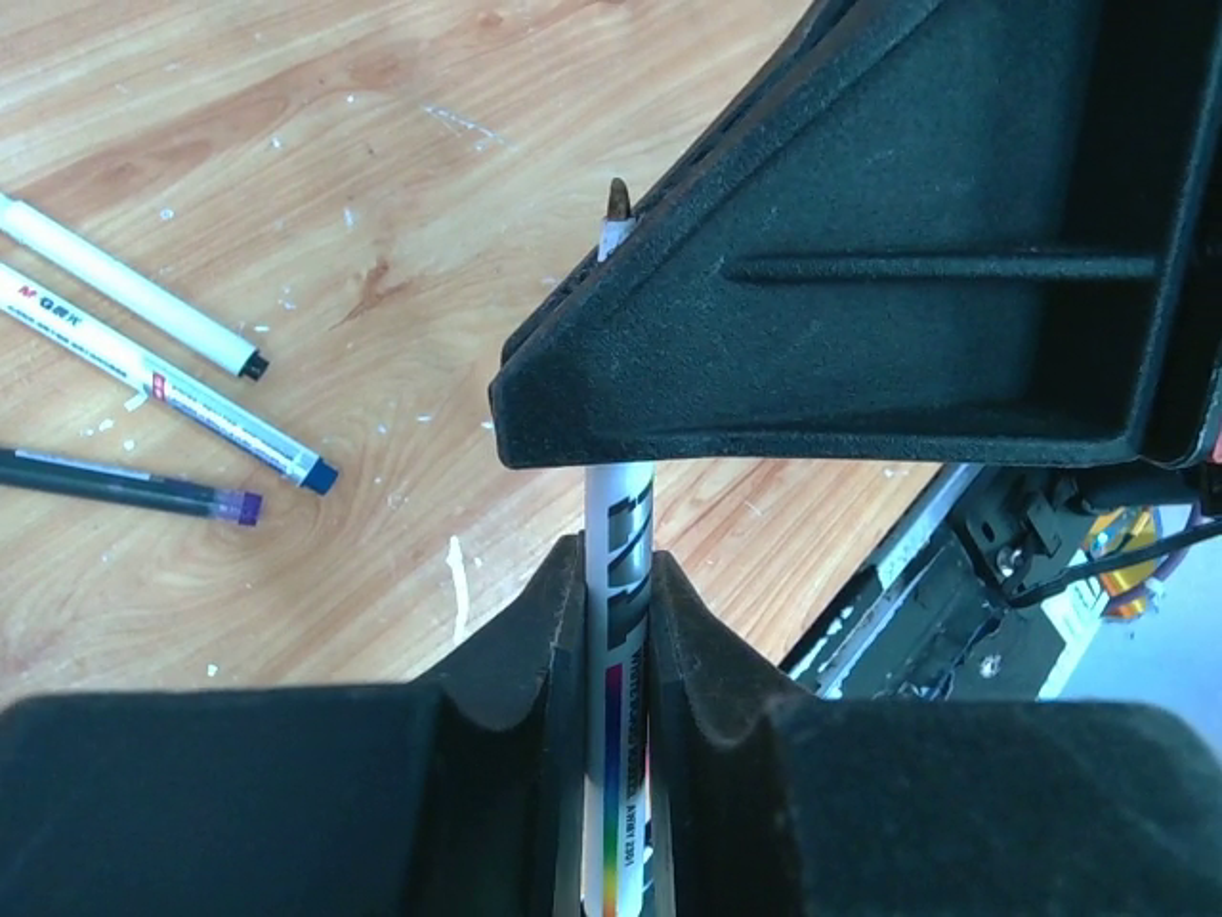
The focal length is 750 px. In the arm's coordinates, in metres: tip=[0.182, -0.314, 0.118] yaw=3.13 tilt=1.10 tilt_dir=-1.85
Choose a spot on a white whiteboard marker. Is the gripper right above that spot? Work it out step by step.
White whiteboard marker: at (31, 228)
Going straight down, the gripper lands at: (470, 566)
Error right in the picture ≈ -0.125 m
Error up in the picture ≈ 0.083 m
Picture right, in the arm's axes = (cos(yaw), sin(yaw)) = (cos(3.13), sin(3.13)) = (-1.000, 0.012)
Picture up, in the arm's axes = (-sin(yaw), cos(yaw)) = (-0.012, -1.000)
Move = error right × picture right + error up × picture up = -0.125 × (-1.000, 0.012) + 0.083 × (-0.012, -1.000) = (0.124, -0.085) m
New position = tip + move = (0.182, -0.314) + (0.124, -0.085) = (0.306, -0.399) m
Length of the move = √(0.124² + (-0.085)²) = 0.150 m
Lined up (within 0.02 m)? 0.150 ≥ 0.02, so no
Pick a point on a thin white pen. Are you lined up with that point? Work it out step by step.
Thin white pen: at (617, 491)
Going straight down, the gripper lands at: (470, 566)
Error right in the picture ≈ -0.020 m (measured parallel to the ground, though from here the point appears right of the landing spot)
Error up in the picture ≈ 0.008 m
Picture right, in the arm's axes = (cos(yaw), sin(yaw)) = (cos(3.13), sin(3.13)) = (-1.000, 0.012)
Picture up, in the arm's axes = (-sin(yaw), cos(yaw)) = (-0.012, -1.000)
Move = error right × picture right + error up × picture up = -0.020 × (-1.000, 0.012) + 0.008 × (-0.012, -1.000) = (0.020, -0.008) m
New position = tip + move = (0.182, -0.314) + (0.020, -0.008) = (0.202, -0.322) m
Length of the move = √(0.020² + (-0.008)²) = 0.022 m
Lined up (within 0.02 m)? 0.022 ≥ 0.02, so no
